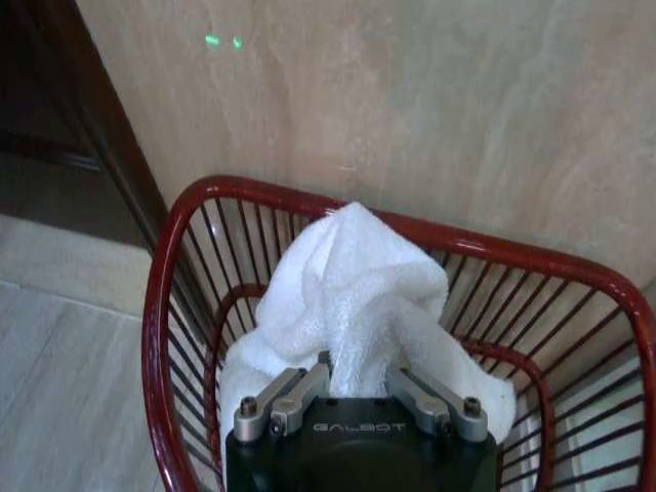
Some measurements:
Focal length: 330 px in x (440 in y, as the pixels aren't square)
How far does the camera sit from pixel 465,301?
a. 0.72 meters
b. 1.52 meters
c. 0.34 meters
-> c
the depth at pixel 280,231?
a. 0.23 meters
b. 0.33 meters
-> b
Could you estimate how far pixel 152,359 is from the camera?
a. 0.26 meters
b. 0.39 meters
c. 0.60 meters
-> a
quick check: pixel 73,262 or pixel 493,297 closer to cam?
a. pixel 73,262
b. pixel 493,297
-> b
